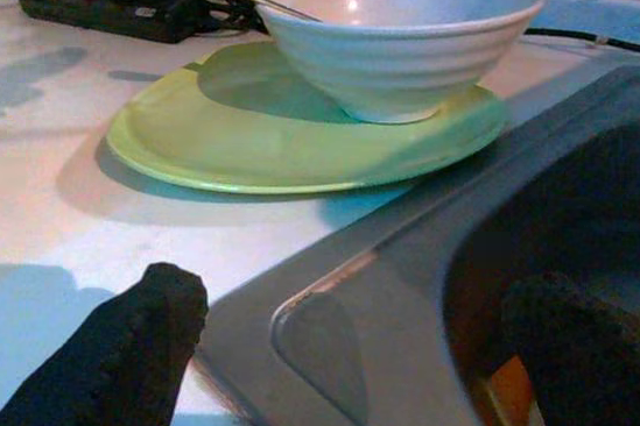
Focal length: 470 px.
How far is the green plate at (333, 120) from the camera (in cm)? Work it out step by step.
Actual span ~ 22.0 cm
Endpoints: (119, 112), (502, 127)
Apparent span = sqrt((502 - 119)**2 + (127 - 112)**2) = 383 px
Distance = focal length * actual span / apparent span = 470 * 22.0 / 383 = 27.0 cm
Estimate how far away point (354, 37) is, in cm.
21.4
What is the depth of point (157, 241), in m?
0.204
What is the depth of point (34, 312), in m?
0.175
